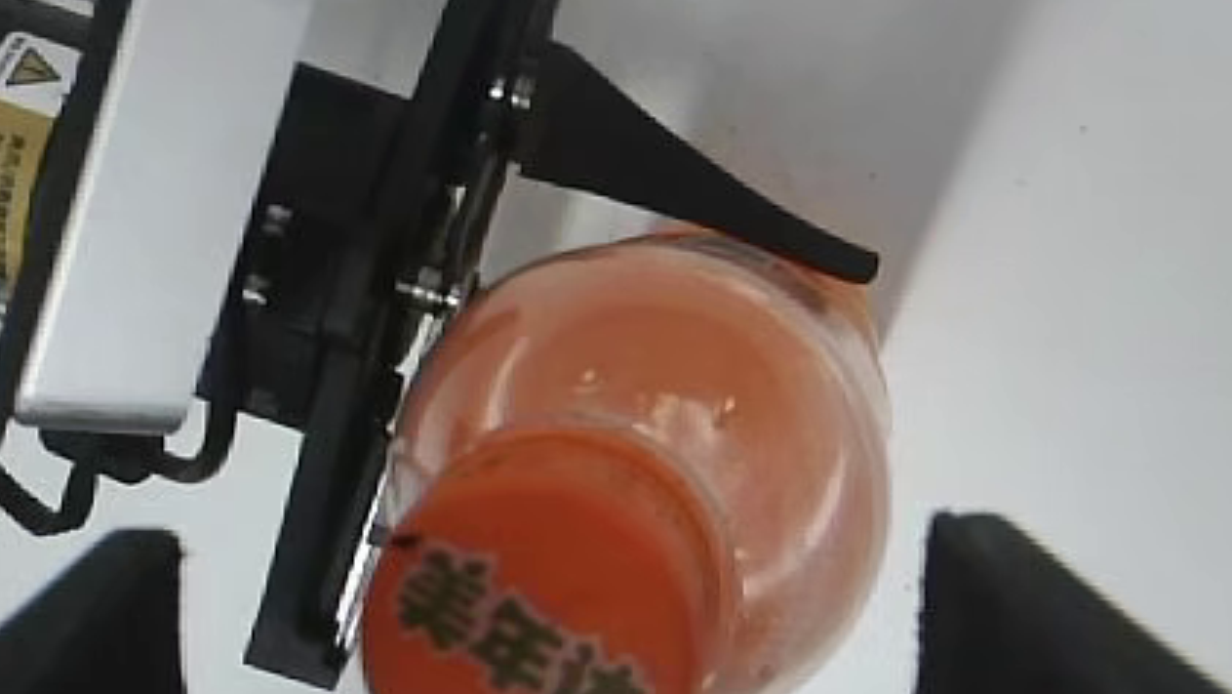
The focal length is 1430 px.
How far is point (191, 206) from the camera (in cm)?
18.5
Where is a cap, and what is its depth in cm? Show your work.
Position in the image: (551, 590)
Opposite edges: (384, 556), (703, 673)
Apparent span = √((703 − 384)² + (673 − 556)²) = 340 px
Real span ≈ 2.8 cm
Depth = focal length × real span ÷ apparent span = 1430 × 2.8 ÷ 340 = 11.8 cm
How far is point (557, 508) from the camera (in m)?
0.115
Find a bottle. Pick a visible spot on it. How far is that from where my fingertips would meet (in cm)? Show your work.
Where the fingertips would meet: at (554, 634), depth ≈ 12.1 cm
Bottle: at (636, 484), depth ≈ 11.7 cm
Forward = object depth − fingertip depth = 11.7 − 12.1 = -0.4 cm
Right of the fingertips ≈ 0.7 cm
Down from the fingertips ≈ -1.3 cm
Straight-line distance = √(forward² + right² + down²) = √((-0.4)² + 0.7² + (-1.3)²) = 1.5 cm
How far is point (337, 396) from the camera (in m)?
0.254
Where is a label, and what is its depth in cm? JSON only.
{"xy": [24, 83], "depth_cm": 24.9}
